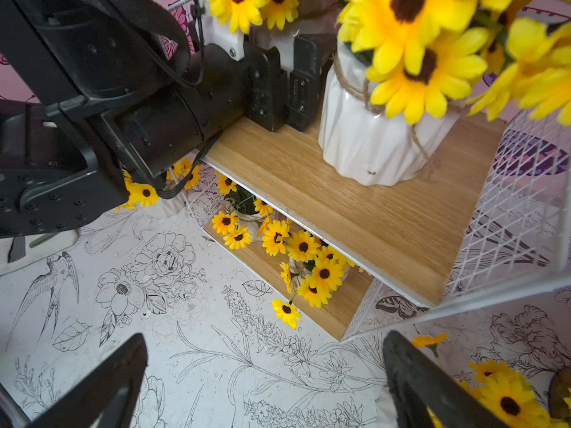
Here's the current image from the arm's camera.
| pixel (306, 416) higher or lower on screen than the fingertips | Lower |
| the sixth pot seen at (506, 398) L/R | Right |
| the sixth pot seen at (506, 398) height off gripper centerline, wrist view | 131 mm down |
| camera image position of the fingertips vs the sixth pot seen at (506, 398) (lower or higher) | Higher |
